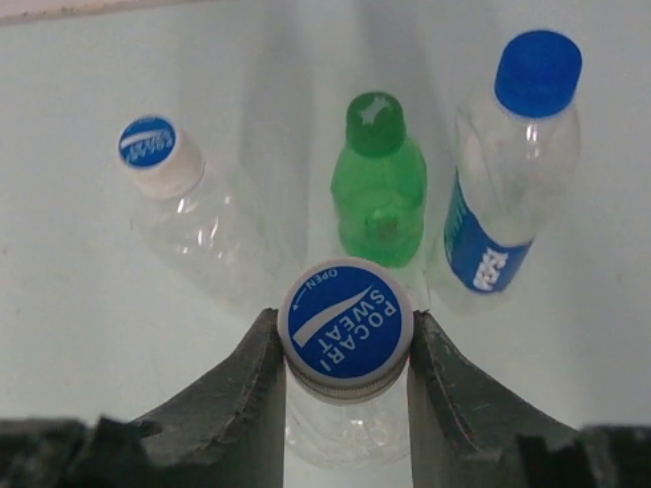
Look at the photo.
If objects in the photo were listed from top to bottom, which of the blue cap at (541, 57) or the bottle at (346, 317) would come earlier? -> the blue cap
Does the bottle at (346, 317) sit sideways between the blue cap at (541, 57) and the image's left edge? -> yes
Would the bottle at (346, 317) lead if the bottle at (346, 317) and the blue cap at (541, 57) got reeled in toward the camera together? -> yes
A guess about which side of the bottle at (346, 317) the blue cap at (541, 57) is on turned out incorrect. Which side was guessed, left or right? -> left
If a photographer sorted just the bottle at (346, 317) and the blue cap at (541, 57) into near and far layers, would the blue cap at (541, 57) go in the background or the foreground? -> the background
